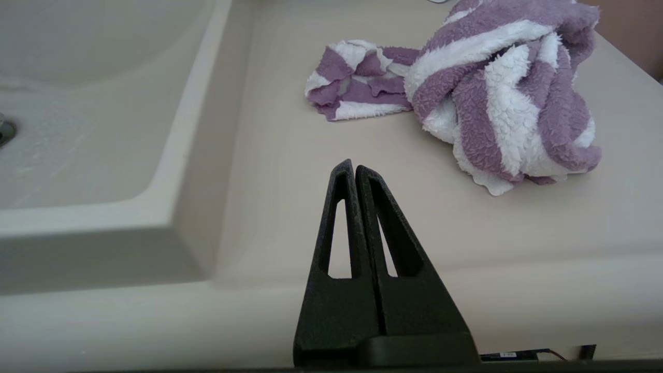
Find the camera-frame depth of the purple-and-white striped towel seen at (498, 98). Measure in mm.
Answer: 192 mm.
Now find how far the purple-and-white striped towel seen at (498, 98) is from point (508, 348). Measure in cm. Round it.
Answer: 14 cm.
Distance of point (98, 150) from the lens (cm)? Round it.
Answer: 31 cm.
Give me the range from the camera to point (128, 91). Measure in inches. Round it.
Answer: 15 in.
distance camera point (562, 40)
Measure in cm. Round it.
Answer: 22 cm.
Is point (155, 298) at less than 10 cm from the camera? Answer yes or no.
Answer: No.
